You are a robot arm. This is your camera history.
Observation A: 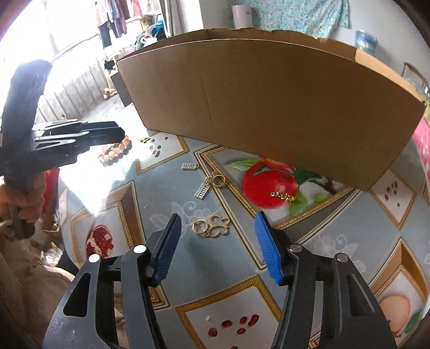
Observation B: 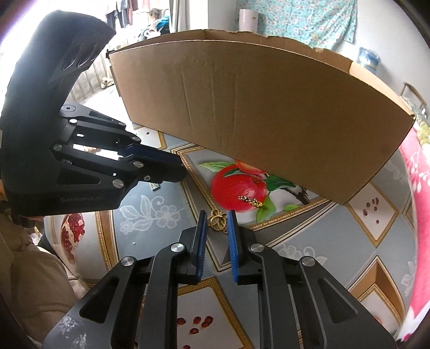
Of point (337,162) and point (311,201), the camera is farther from point (311,201).
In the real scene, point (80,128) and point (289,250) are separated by 19.3 cm, point to point.
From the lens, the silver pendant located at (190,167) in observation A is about 15.0 cm away.
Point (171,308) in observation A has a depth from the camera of 8.1 cm.
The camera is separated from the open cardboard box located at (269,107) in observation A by 10.1 cm.
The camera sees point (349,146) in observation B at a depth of 8.7 cm.
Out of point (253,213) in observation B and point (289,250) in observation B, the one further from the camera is point (253,213) in observation B.
